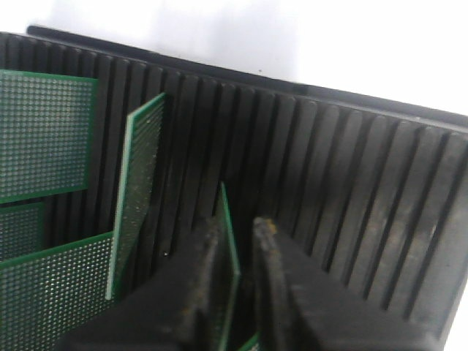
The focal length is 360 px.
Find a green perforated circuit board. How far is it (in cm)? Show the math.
Position in the image: (46, 109)
Edges: (48, 74), (48, 194)
Size in the image = 194 - 74 = 120 px
Actual size: about 5.9 cm
Depth = focal length * actual size / size in the image = 360 * 5.9 / 120 = 17.7 cm
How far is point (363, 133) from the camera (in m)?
0.151
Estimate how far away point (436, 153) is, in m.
0.143
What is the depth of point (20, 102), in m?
0.159
